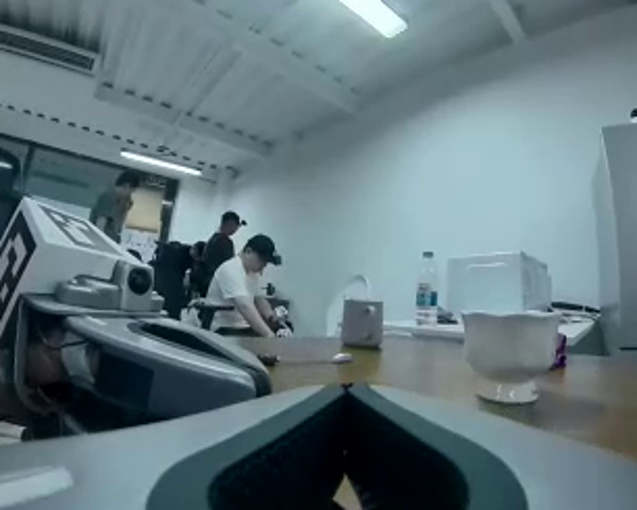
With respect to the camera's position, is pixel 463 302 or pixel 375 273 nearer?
pixel 463 302

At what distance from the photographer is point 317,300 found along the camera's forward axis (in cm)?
309.4

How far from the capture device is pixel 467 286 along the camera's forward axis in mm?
1068

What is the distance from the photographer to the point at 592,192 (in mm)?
1321

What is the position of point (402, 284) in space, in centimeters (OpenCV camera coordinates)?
(64.3, 22.7, 235.1)

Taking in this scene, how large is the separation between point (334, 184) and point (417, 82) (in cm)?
129.0

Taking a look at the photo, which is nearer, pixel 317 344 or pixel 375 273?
pixel 317 344

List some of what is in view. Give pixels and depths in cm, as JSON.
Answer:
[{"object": "person", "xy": [240, 286], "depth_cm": 197.5}]

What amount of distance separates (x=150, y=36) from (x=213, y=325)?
8.391 feet

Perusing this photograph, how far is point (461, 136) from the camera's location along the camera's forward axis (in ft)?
6.928

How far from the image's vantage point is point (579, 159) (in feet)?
4.640

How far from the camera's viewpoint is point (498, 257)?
0.983 m

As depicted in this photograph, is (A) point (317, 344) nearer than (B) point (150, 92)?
Yes

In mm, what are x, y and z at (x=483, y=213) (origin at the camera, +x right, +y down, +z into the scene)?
(1095, -274, 1907)

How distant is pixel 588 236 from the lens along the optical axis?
4.441 ft

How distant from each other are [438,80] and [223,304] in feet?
8.063

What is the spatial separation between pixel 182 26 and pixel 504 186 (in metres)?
2.851

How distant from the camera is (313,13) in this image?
2.053m
